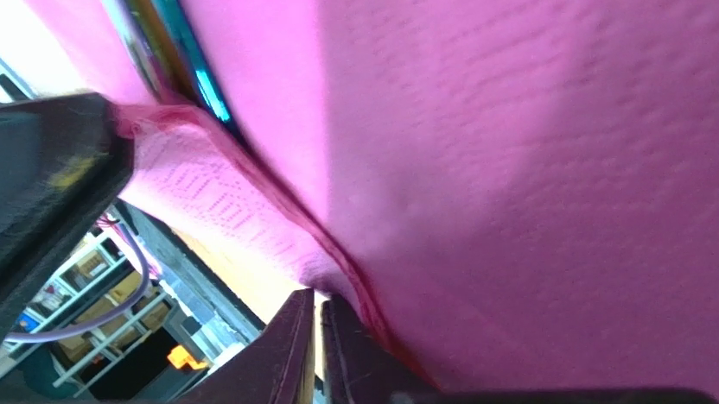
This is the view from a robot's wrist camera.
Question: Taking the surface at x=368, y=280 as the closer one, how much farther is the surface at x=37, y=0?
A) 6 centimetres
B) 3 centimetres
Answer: A

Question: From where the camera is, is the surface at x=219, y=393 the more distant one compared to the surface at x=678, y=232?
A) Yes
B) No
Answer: A

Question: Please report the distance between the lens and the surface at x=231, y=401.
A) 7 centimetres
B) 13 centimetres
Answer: A

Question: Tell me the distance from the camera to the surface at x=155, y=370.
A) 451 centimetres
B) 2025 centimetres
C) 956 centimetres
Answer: A

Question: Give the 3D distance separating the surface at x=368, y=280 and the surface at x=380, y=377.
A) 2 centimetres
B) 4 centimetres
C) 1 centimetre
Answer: B

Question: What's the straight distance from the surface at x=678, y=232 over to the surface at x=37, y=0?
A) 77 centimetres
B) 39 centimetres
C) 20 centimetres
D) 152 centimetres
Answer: C

